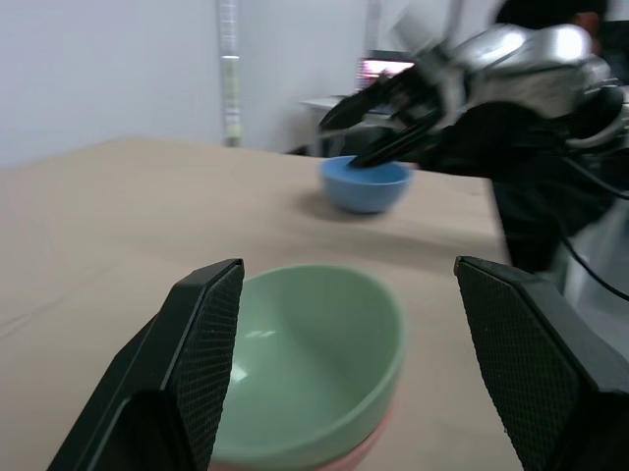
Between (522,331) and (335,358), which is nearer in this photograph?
(522,331)

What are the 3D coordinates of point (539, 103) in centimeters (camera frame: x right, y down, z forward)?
(19.8, -11.8, 33.8)

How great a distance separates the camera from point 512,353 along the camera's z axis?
7.3 cm

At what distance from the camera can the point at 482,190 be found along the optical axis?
0.587 metres

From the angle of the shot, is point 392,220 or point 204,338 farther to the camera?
point 392,220

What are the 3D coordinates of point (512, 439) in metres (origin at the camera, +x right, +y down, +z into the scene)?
(0.037, 0.038, 0.072)

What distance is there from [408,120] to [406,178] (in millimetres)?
170

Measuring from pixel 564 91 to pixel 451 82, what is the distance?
10.1 cm

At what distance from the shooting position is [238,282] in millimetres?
97

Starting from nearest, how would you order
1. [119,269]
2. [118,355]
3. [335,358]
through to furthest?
[118,355] → [335,358] → [119,269]

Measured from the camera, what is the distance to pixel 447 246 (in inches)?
16.10

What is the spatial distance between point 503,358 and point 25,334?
32.5 centimetres

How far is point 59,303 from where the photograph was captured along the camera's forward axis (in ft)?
1.017

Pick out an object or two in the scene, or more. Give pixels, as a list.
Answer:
- blue bowl [364,183]

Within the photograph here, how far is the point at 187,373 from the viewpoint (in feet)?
0.206

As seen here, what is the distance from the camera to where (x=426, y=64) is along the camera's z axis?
1.027 ft

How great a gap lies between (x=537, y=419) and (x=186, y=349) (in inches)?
2.38

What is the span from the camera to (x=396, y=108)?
1.101 feet
